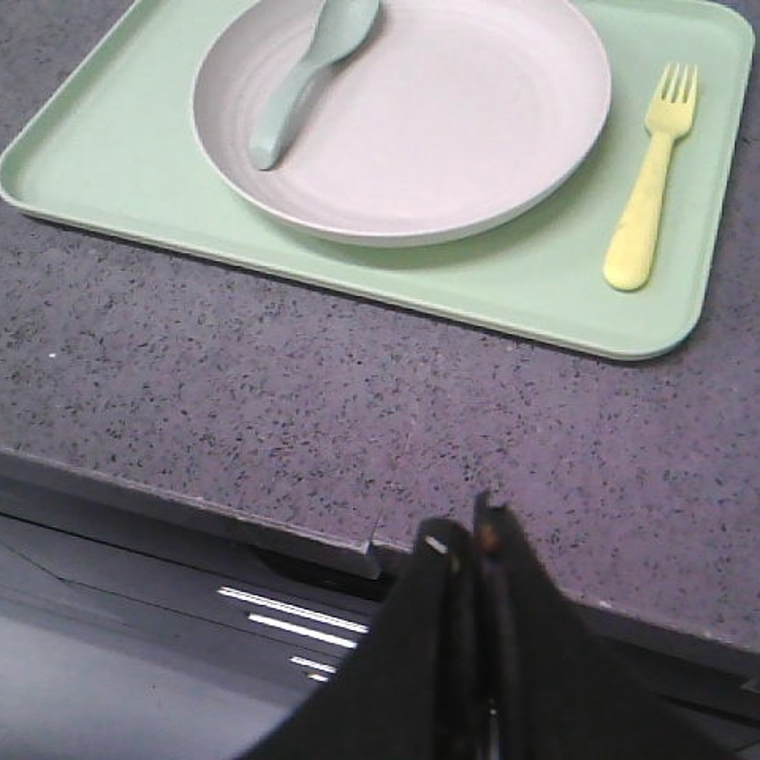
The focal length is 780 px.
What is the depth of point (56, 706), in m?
1.119
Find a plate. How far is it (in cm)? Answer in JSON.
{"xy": [469, 106], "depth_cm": 44.6}
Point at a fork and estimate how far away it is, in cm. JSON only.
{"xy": [673, 103], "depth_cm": 44.1}
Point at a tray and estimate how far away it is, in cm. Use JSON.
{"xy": [110, 162], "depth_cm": 43.8}
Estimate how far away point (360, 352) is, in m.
0.369
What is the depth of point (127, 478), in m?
0.337
